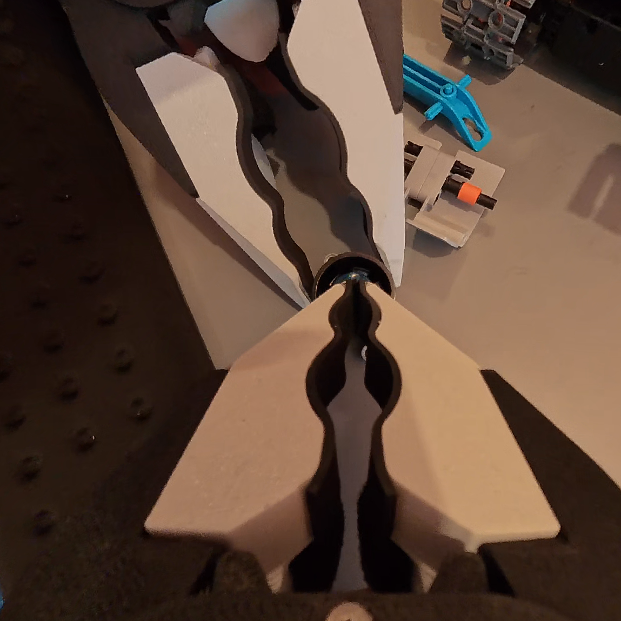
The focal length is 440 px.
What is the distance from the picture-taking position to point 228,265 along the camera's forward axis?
208 mm

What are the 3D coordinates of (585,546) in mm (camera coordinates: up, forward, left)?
(-34, 57, -39)

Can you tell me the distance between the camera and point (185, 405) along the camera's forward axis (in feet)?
0.286

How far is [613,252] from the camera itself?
0.176 metres

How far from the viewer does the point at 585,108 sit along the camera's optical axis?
0.199 meters

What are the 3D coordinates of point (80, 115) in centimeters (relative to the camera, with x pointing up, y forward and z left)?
(9.3, 22.8, 10.9)

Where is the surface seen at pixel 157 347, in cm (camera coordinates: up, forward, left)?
(-1.5, 18.1, 6.0)

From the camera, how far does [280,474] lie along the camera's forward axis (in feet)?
0.234

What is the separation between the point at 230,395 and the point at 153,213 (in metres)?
0.161

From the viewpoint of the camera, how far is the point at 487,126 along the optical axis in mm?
200

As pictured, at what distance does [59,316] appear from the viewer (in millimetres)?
193

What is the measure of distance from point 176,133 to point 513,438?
0.134m

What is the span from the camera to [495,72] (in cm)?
21.4

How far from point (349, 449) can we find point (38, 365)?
0.428 feet

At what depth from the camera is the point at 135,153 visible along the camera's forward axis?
0.777ft
